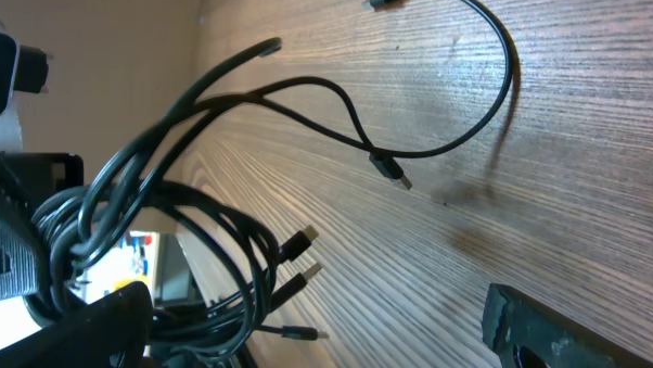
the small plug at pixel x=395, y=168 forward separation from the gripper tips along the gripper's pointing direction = 5.1 inches
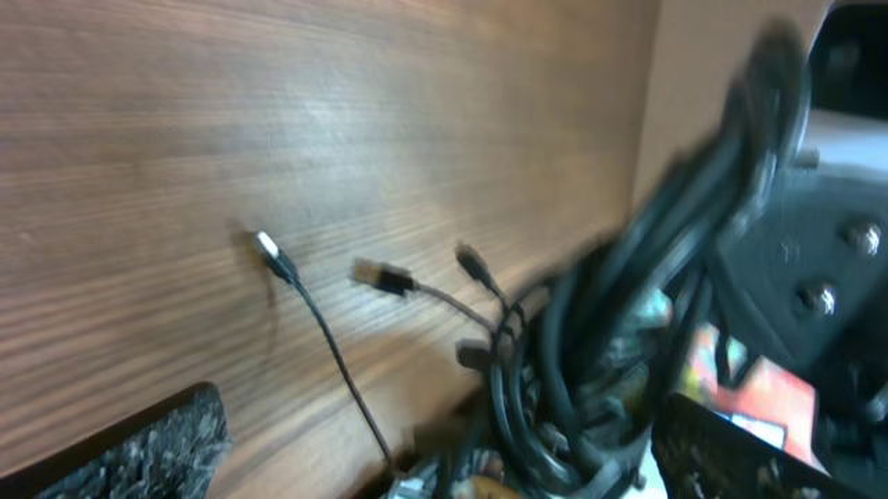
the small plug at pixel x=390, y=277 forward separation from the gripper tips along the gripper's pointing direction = 8.7 inches
